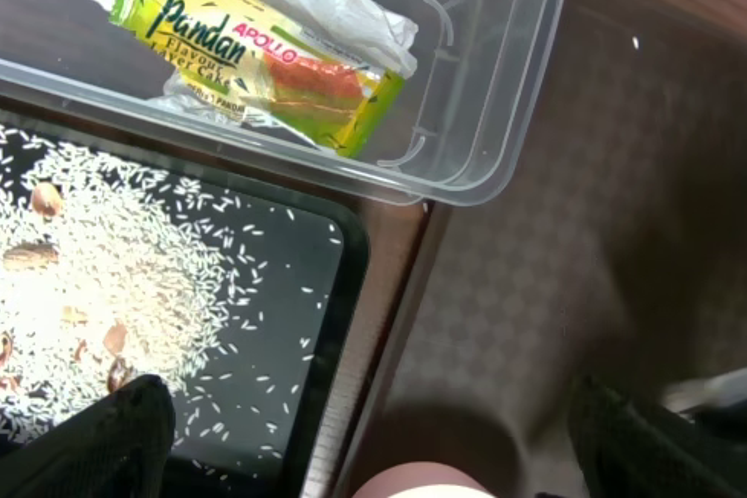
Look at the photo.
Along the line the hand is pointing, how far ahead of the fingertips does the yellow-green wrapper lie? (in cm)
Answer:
18.6
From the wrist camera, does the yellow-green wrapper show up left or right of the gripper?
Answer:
left
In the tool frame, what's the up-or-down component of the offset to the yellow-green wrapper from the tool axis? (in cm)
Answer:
up by 3.7
